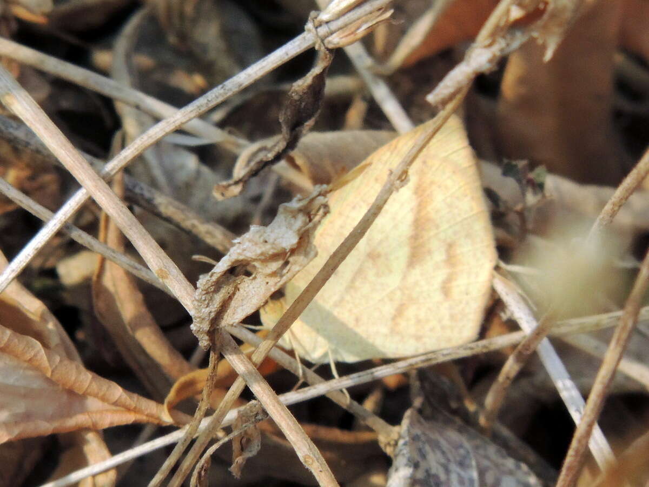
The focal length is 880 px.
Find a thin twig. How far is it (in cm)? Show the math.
Pixel: (553, 366)
Endpoints: (497, 274), (607, 462)
Size in pixels = sqrt((607 - 497)**2 + (462 - 274)**2) = 218 px
Physical size ~ 1.8 cm
Depth = focal length * physical size / size in pixels = 880 * 1.8 / 218 = 7.3 cm
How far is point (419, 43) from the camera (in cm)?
10.0
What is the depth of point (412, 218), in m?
0.077
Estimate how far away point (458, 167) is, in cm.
7.5
